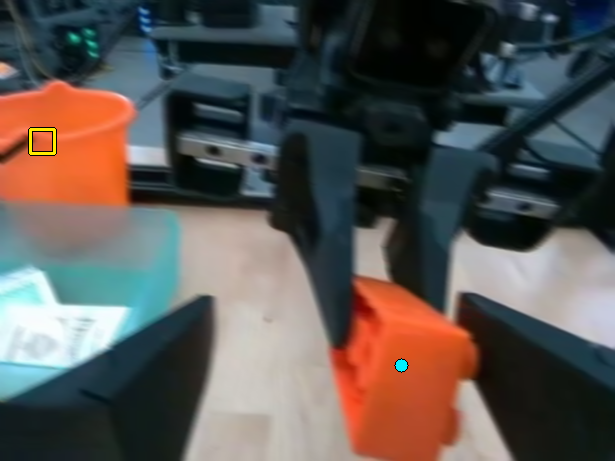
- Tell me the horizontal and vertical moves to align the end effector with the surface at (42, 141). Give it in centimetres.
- 22.7 cm left and 1.0 cm up.
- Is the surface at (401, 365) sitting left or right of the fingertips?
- I'd say right.
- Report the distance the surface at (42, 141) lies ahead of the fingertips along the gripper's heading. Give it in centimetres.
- 26.2 cm along the approach axis.
